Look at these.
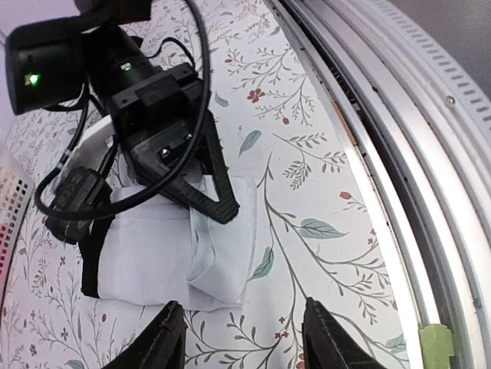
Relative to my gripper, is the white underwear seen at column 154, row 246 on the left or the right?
Left.

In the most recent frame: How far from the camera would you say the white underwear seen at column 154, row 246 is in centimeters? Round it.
Around 20 cm.

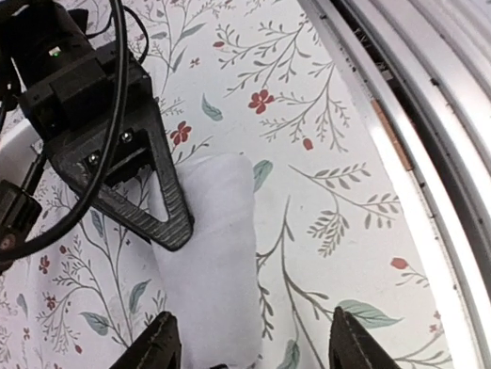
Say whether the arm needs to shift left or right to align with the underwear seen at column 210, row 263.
Left.

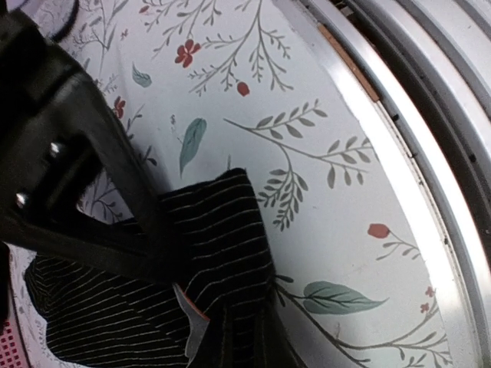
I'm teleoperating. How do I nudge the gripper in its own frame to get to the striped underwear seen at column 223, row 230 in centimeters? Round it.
Left by 1 cm, up by 2 cm, forward by 3 cm.

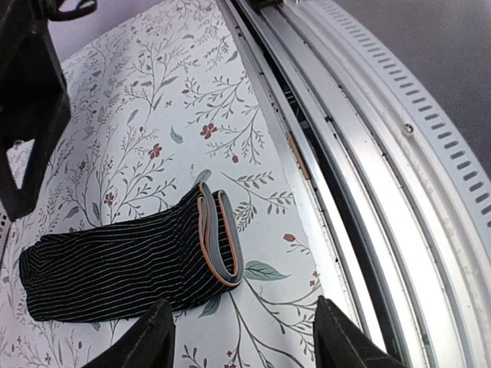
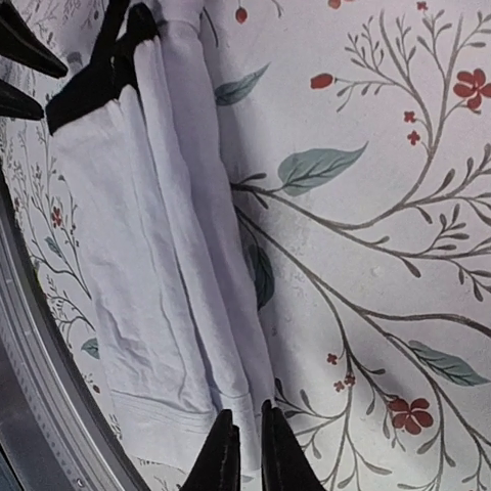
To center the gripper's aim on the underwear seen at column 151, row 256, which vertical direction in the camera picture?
Up.

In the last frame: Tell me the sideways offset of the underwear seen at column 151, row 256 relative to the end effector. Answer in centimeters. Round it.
Left by 4 cm.

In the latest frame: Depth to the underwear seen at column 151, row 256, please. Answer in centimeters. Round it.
Around 13 cm.

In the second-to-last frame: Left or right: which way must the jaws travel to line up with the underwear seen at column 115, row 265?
Left.

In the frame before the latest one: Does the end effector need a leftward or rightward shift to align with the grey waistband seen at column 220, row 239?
Left.

